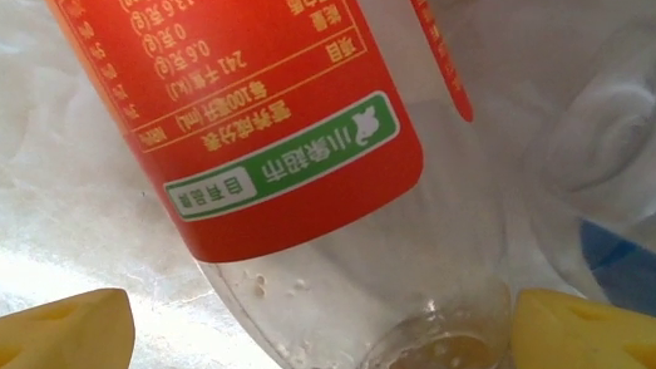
* **the orange-labelled bottle near (232, 34) offset from gripper (L/R):** Left: 1.2 cm.
* **the orange-labelled bottle near (232, 34) depth value:** 6.2 cm.
* **required vertical end effector shift to the orange-labelled bottle near (232, 34), wrist frame:** Up: 5.6 cm.
